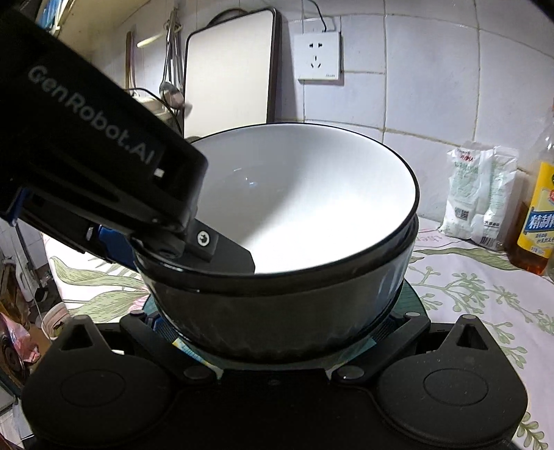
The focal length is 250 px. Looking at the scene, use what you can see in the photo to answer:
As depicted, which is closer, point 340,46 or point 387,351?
point 387,351

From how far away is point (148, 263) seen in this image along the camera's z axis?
7.0 centimetres

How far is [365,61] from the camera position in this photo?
317 mm

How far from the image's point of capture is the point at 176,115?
57.4 centimetres

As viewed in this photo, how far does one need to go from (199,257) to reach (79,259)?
1.076 feet

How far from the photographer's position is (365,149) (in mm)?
113

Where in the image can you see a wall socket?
(319, 55)

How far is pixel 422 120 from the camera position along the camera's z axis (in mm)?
314

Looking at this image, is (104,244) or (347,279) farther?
(104,244)

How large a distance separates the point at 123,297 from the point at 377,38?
0.494 m

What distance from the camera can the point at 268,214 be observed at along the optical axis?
0.141 meters

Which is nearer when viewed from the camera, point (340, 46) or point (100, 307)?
point (100, 307)

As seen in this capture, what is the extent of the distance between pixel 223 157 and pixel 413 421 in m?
0.138

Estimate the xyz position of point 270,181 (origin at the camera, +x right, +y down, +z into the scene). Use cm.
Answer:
(-0.1, -3.2, 14.1)

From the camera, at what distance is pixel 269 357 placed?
0.076 meters

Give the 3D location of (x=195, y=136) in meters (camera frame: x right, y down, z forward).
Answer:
(-0.180, -0.239, 0.541)

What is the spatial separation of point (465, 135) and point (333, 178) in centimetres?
32.1

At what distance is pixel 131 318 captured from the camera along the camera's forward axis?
0.273 ft
